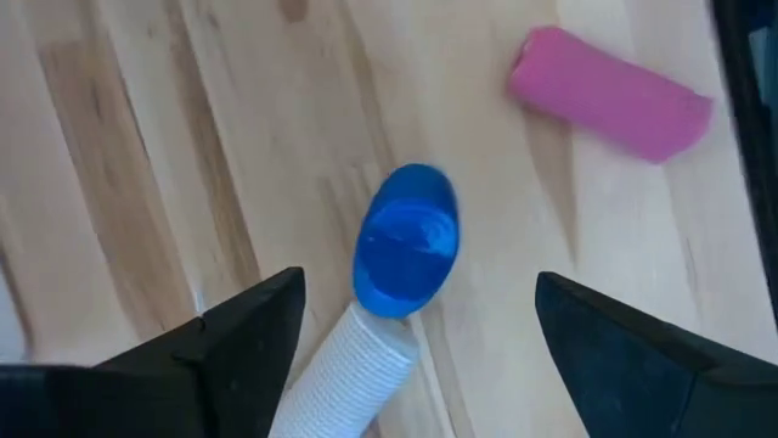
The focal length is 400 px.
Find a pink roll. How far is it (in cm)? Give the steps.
Pixel: (603, 93)
Endpoints: (520, 56), (698, 138)
Size in pixels = sqrt((698 - 520)^2 + (138 - 56)^2) = 196 px
Physical size ≈ 10.9 cm
Distance = focal length * physical size / size in pixels = 400 * 10.9 / 196 = 22.2 cm
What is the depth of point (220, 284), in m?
0.24
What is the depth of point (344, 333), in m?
0.22
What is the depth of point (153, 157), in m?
0.24
